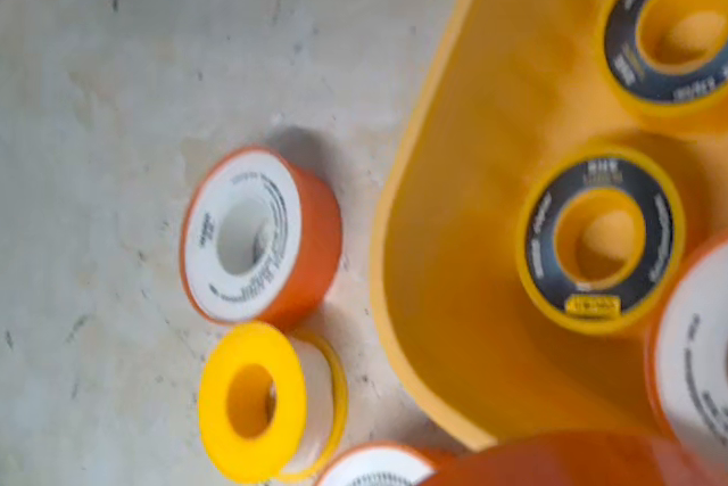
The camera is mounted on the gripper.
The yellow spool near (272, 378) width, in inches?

around 2.3 inches

